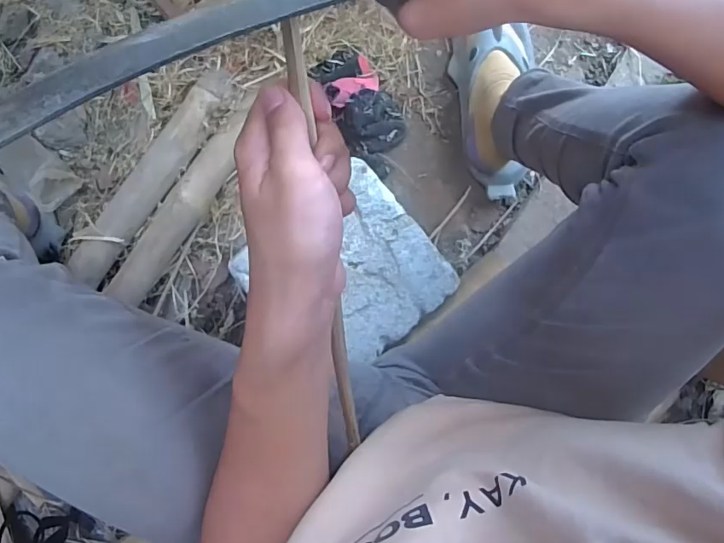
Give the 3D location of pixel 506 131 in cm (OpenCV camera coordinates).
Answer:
(16.3, -15.4, 55.8)

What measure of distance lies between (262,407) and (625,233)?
233 millimetres

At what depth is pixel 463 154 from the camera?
0.699 metres

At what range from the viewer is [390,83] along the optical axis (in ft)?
2.180

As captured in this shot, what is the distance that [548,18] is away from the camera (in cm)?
23.0

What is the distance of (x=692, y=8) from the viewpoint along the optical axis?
19.5 centimetres

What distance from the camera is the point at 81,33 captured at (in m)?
0.602

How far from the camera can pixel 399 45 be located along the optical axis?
2.159 ft

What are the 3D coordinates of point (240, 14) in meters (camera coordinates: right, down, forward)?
(-0.058, -0.121, 0.223)

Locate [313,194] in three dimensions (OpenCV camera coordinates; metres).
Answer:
(-0.023, -0.036, 0.245)

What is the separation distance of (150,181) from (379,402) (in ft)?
1.221

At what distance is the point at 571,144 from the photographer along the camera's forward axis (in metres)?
0.398

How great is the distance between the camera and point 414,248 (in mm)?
594

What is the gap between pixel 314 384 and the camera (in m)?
0.295
